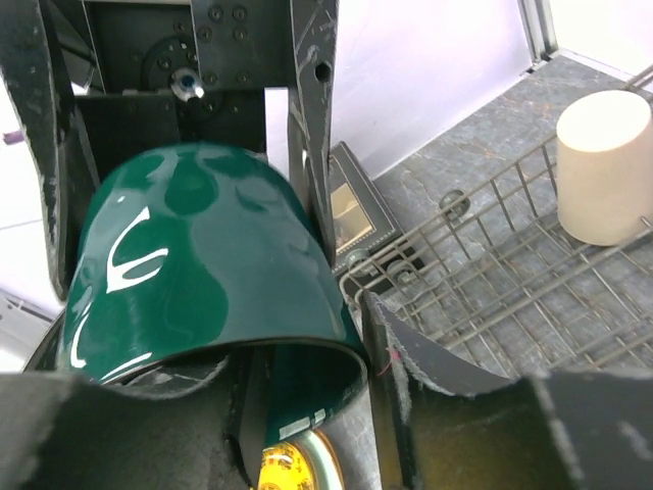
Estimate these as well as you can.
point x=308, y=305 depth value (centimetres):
10.6
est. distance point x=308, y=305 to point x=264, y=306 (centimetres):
1.4
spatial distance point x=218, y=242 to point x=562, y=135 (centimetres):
32.4
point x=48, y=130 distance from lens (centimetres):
13.7
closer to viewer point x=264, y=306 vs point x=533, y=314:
point x=264, y=306
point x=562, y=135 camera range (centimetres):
32.3
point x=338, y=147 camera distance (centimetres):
63.0
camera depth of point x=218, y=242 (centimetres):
10.3
